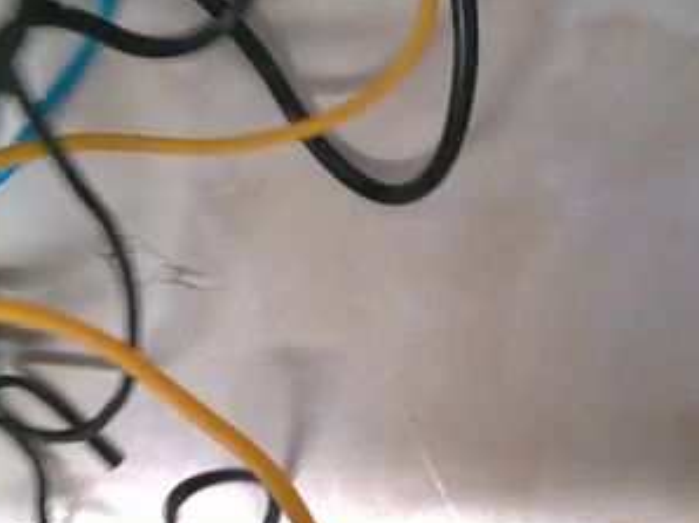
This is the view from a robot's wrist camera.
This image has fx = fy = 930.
1. i need the depth for the spot at <627, 221>
Reply in plain English.
Somewhere near 11.2 cm.
2. i need the depth for the spot at <158, 242>
Reply in plain English.
Somewhere near 12.6 cm.
3. i need the depth for the spot at <493, 500>
Reply in plain English.
Somewhere near 12.1 cm.
4. i need the depth for the spot at <383, 331>
Reply in plain English.
Somewhere near 12.1 cm.
5. i need the depth for the spot at <472, 228>
Reply in plain English.
Somewhere near 11.6 cm.
